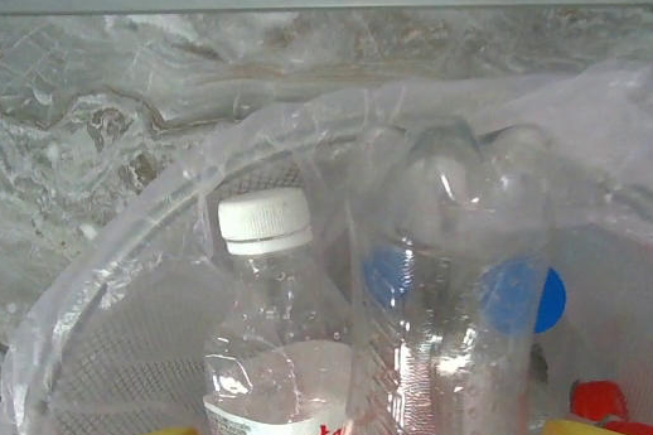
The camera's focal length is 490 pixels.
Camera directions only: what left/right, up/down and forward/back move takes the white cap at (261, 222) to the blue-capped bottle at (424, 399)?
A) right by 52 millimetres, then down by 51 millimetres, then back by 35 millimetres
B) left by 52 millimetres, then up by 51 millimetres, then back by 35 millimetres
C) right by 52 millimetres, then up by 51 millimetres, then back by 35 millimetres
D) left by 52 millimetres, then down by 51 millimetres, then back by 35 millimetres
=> A) right by 52 millimetres, then down by 51 millimetres, then back by 35 millimetres
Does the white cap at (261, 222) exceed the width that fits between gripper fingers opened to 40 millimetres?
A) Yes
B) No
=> B) No
